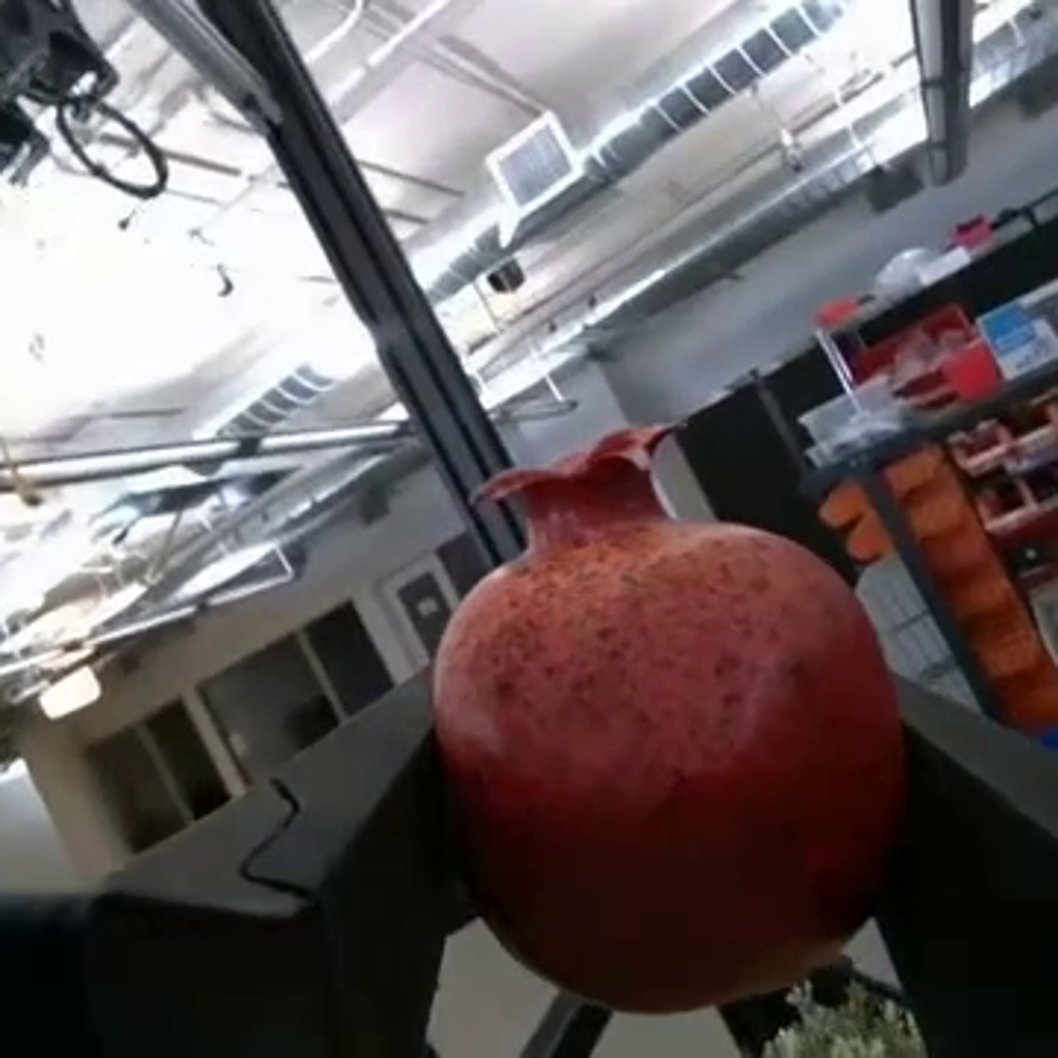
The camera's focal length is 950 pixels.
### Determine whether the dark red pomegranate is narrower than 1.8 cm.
Nope

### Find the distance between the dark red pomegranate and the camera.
About 8.0 cm

